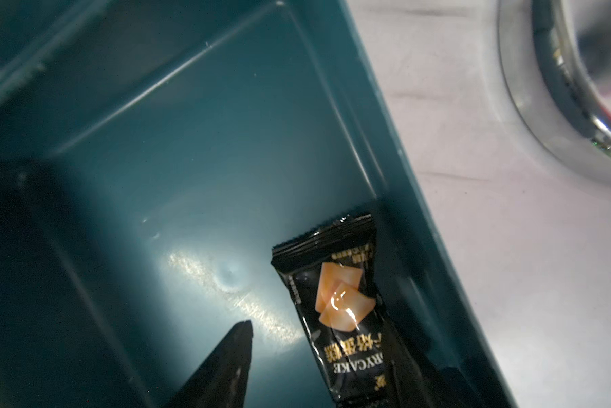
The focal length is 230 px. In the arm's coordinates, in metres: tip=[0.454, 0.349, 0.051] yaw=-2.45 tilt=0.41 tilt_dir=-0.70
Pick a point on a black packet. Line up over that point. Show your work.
Black packet: at (337, 299)
Where the gripper would land: (322, 319)
Gap right in the picture ≈ 0.007 m
Gap up in the picture ≈ 0.010 m
Picture right, in the arm's axes = (cos(yaw), sin(yaw)) = (cos(-2.45), sin(-2.45)) = (-0.770, -0.638)
Picture up, in the arm's axes = (-sin(yaw), cos(yaw)) = (0.638, -0.770)
Move = gap right * picture right + gap up * picture up = 0.007 * (-0.770, -0.638) + 0.010 * (0.638, -0.770) = (0.001, -0.012) m
New position = tip + move = (0.454, 0.349) + (0.001, -0.012) = (0.455, 0.337) m
Length of the move = sqrt(0.001^2 + (-0.012)^2) = 0.012 m
Lined up before the move (within 0.02 m)? 0.012 < 0.02, so yes
